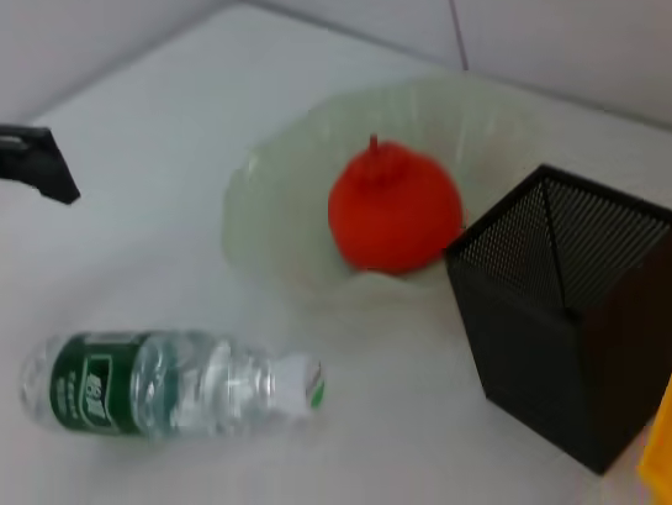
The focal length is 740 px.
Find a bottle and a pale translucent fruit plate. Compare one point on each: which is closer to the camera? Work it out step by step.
Bottle: at (148, 384), depth ≈ 40.3 cm
Pale translucent fruit plate: at (464, 121), depth ≈ 53.9 cm
Depths: 40.3 < 53.9
Closer to the camera: bottle
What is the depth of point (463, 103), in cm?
54.2
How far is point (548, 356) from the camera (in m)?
0.31
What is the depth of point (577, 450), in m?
0.34
